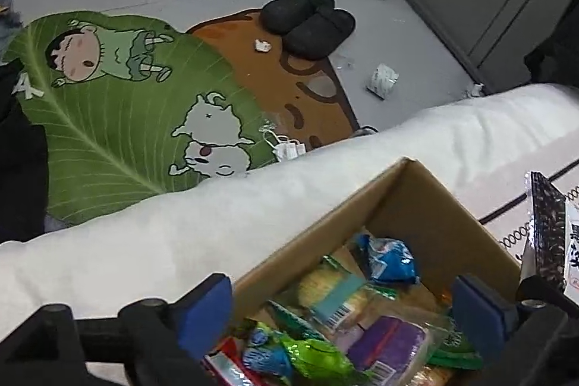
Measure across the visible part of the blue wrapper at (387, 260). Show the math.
True size ≈ 3.5 cm
Endpoints: (387, 238), (387, 283)
Apparent size = 283 − 238 = 45 px
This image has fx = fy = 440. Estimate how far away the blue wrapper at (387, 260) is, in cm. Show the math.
Distance from the camera = focal length × true size ÷ apparent size = 440 × 3.5 ÷ 45 = 34.2 cm
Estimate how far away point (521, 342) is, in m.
0.081
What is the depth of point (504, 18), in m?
1.212
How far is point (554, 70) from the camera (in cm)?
65.5
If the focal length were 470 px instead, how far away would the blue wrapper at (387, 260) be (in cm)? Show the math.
Distance from the camera = focal length × true size ÷ apparent size = 470 × 3.5 ÷ 45 = 36.6 cm
